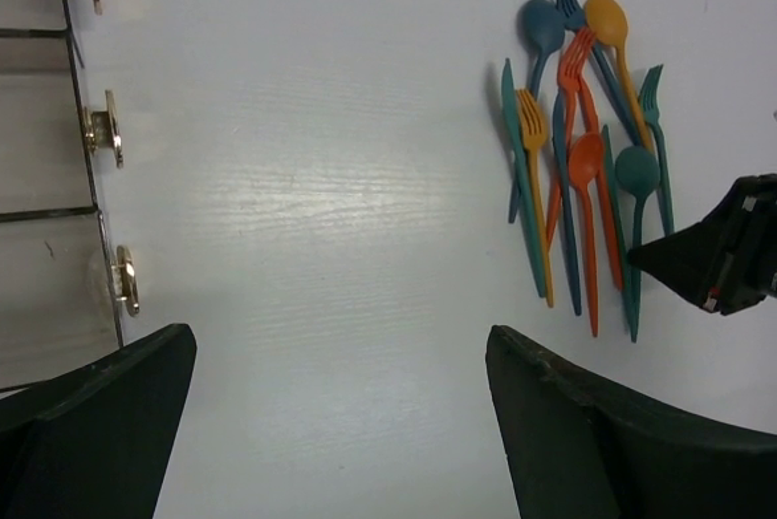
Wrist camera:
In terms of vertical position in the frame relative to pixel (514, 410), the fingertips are further up.
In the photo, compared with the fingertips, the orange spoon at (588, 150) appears higher.
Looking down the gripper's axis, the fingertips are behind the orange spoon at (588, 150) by 261 mm.
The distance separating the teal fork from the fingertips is 433 mm.
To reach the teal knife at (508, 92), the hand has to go right.
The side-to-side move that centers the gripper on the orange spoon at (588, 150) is 192 mm right.
